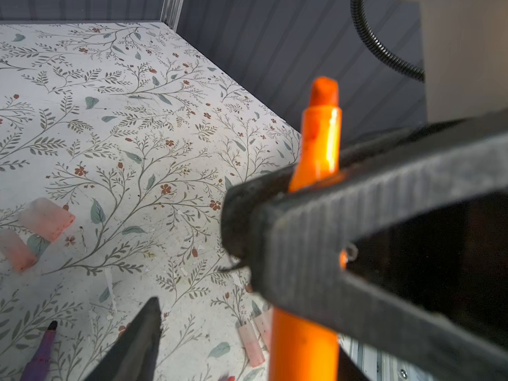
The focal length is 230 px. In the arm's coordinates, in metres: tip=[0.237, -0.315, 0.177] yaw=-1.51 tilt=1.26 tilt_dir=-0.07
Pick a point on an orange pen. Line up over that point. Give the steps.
Orange pen: at (303, 359)
Spot straight below the gripper: (151, 367)
Gap right in the picture ≈ -0.007 m (as if seen from straight overhead; perspective puts the point's pixel right of the landing spot)
Gap up in the picture ≈ -0.024 m (as if seen from straight overhead; perspective puts the point's pixel above the landing spot)
Picture right, in the arm's axes = (cos(yaw), sin(yaw)) = (cos(-1.51), sin(-1.51)) = (0.061, -0.998)
Picture up, in the arm's axes = (-sin(yaw), cos(yaw)) = (0.998, 0.061)
Move = gap right × picture right + gap up × picture up = -0.007 × (0.061, -0.998) + (-0.024) × (0.998, 0.061) = (-0.024, 0.006) m
New position = tip + move = (0.237, -0.315) + (-0.024, 0.006) = (0.213, -0.309) m
Distance to move = √((-0.024)² + 0.006²) = 0.025 m
Lined up before moving (within 0.02 m)? 0.025 ≥ 0.02, so no
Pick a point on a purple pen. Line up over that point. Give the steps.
Purple pen: at (38, 367)
Spot straight below the gripper: (151, 367)
Gap right in the picture ≈ -0.084 m
Gap up in the picture ≈ -0.005 m
Picture right, in the arm's axes = (cos(yaw), sin(yaw)) = (cos(-1.51), sin(-1.51)) = (0.061, -0.998)
Picture up, in the arm's axes = (-sin(yaw), cos(yaw)) = (0.998, 0.061)
Move = gap right × picture right + gap up × picture up = -0.084 × (0.061, -0.998) + (-0.005) × (0.998, 0.061) = (-0.010, 0.084) m
New position = tip + move = (0.237, -0.315) + (-0.010, 0.084) = (0.227, -0.231) m
Distance to move = √((-0.010)² + 0.084²) = 0.085 m
Lined up before moving (within 0.02 m)? 0.085 ≥ 0.02, so no
